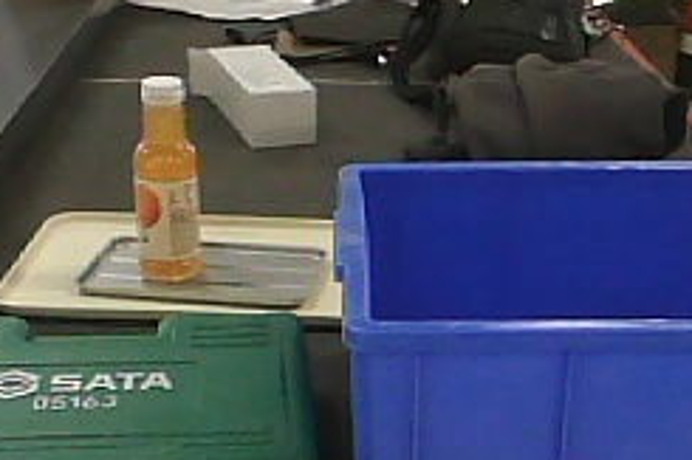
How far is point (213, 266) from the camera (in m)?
1.44
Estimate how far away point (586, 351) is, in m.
0.88
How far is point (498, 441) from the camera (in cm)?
93.1
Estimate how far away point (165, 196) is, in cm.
134.2
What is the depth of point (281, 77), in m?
1.86
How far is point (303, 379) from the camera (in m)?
1.06
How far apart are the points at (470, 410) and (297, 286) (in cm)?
50.3
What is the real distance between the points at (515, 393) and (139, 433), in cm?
26.5
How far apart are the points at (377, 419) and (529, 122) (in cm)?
76.0
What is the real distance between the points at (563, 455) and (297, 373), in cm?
23.4
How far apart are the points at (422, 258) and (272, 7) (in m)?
1.54
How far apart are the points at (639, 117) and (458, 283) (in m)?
0.49
